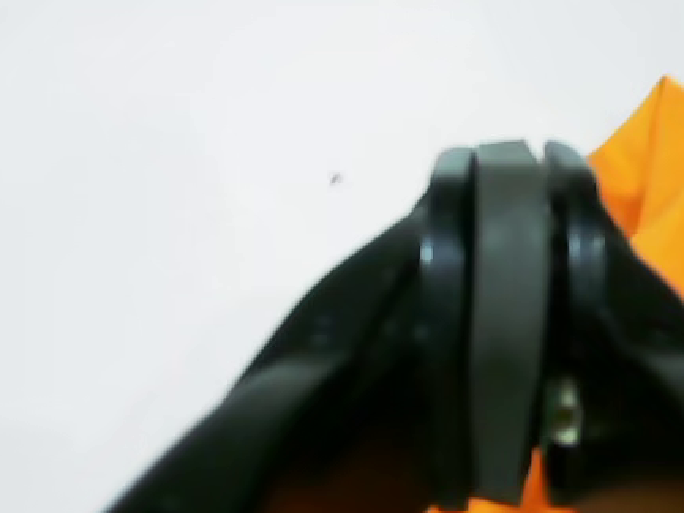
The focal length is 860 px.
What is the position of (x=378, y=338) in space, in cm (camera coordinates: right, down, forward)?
(0.4, 0.8, 9.0)

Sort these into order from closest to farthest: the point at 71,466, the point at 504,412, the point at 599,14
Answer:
the point at 504,412 < the point at 71,466 < the point at 599,14

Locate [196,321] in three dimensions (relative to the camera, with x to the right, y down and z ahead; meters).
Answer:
(-0.032, 0.015, 0.208)

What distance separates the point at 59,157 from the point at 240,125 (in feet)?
0.146

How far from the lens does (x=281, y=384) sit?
8.1 cm

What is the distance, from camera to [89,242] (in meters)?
0.212

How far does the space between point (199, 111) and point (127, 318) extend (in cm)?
6.1

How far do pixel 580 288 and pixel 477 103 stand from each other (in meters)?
0.173

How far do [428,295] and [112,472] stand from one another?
118 mm

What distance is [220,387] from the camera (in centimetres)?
20.1

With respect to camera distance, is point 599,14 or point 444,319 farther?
point 599,14

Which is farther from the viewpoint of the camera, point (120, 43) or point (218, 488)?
point (120, 43)

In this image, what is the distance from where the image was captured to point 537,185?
97 millimetres

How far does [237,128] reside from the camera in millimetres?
235

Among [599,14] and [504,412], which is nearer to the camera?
[504,412]

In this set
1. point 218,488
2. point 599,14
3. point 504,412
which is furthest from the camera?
point 599,14

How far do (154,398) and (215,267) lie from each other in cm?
3.5

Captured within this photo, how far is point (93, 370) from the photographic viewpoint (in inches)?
7.82

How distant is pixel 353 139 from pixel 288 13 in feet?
0.150

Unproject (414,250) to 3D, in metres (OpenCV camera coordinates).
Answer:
(0.009, -0.001, 0.098)

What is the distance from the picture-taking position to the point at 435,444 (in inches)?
3.90

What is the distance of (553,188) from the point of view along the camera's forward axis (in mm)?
98

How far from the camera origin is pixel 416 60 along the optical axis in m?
0.259
